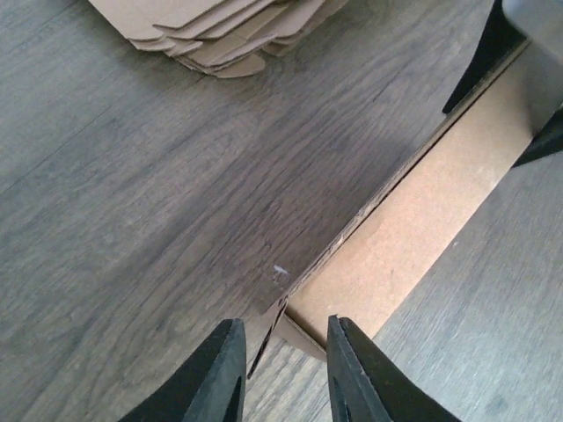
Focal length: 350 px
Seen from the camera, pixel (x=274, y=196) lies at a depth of 28.7 centimetres.
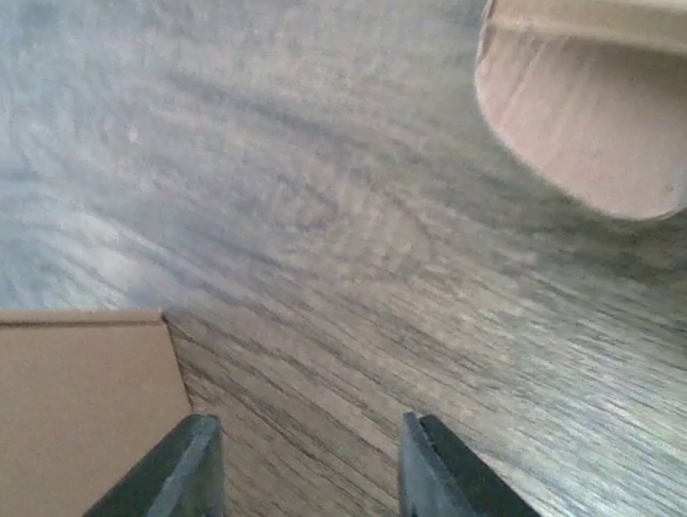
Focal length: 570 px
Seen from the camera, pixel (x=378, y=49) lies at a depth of 18.0 centimetres.
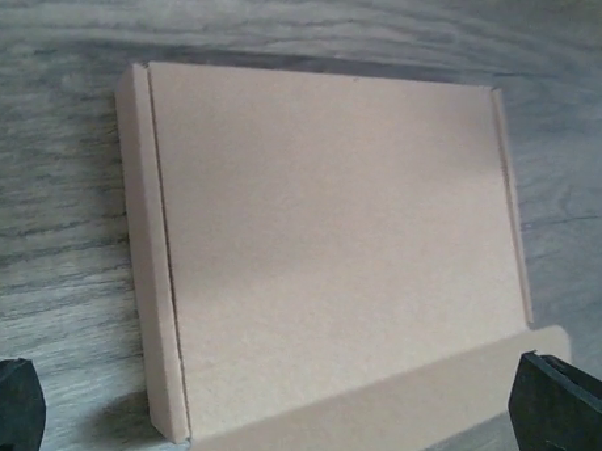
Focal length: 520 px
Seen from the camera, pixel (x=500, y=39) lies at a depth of 34.6 centimetres.
